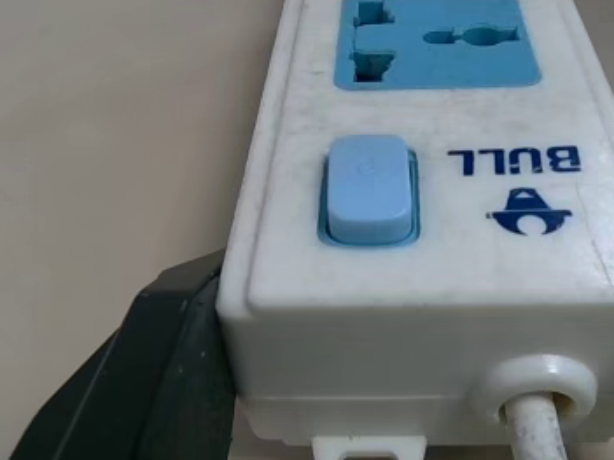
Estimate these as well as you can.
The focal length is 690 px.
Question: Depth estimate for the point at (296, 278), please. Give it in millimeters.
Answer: 82

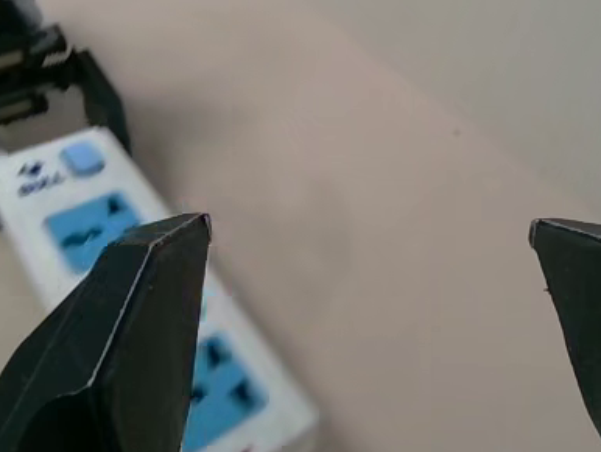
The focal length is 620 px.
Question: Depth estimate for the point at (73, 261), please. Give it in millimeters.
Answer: 241

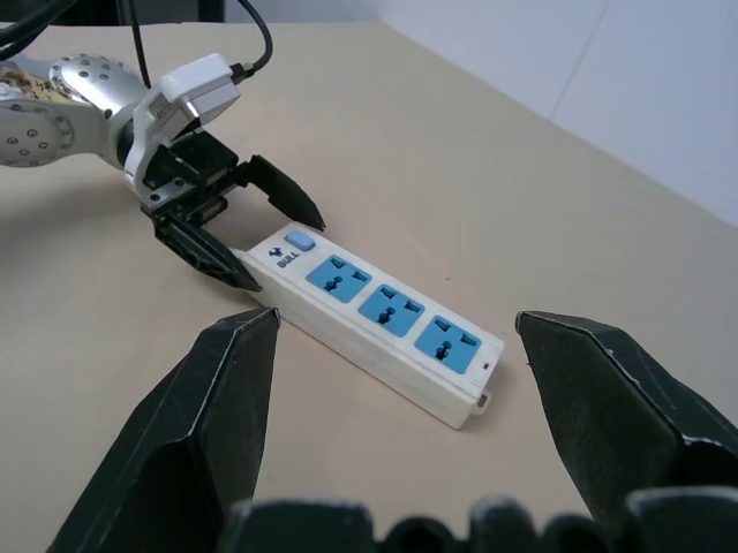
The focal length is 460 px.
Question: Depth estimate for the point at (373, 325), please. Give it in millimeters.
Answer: 278

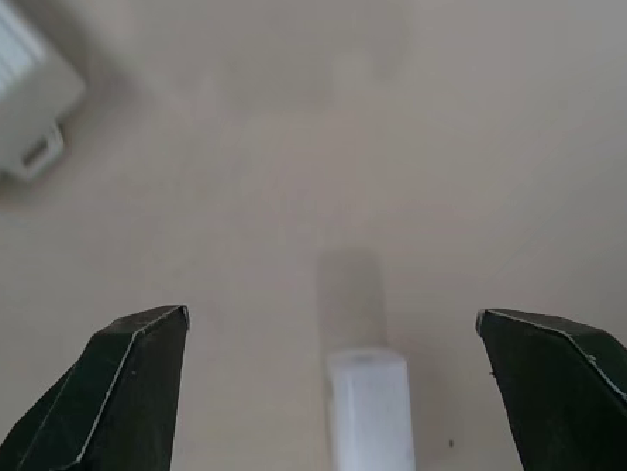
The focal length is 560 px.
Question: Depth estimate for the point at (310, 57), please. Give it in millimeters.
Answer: 211

